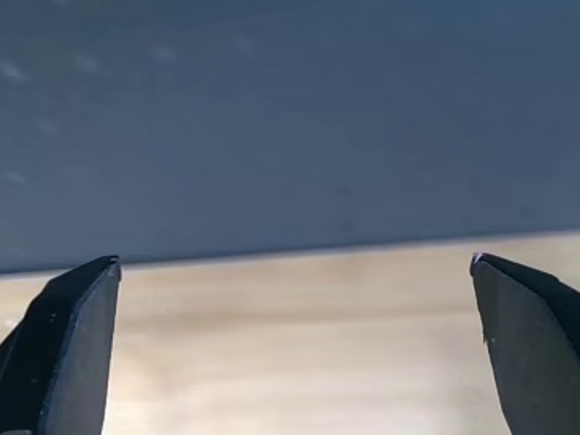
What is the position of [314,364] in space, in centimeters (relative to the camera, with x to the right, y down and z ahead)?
(1.1, 6.6, 28.1)

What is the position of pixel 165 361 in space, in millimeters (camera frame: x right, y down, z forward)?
(-60, 69, 298)

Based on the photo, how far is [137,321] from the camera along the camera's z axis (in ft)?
1.03

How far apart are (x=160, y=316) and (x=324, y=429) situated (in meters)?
0.10

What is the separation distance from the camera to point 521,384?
10.8 centimetres

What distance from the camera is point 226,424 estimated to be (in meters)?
0.27

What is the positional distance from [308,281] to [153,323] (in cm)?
7.9

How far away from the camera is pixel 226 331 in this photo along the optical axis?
11.92 inches

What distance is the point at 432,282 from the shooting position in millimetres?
299

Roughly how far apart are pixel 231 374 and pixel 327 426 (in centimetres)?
5.2

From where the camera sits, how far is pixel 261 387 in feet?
0.92

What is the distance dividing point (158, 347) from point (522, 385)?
0.22m

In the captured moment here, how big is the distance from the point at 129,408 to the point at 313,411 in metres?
0.09

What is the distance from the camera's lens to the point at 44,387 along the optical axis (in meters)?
0.08

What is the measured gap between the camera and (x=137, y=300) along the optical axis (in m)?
0.32

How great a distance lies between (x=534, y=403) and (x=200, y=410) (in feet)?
0.67

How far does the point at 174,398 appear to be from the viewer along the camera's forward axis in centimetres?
28.6

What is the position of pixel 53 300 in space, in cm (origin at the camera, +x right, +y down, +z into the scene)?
(-3.8, 1.3, 10.1)
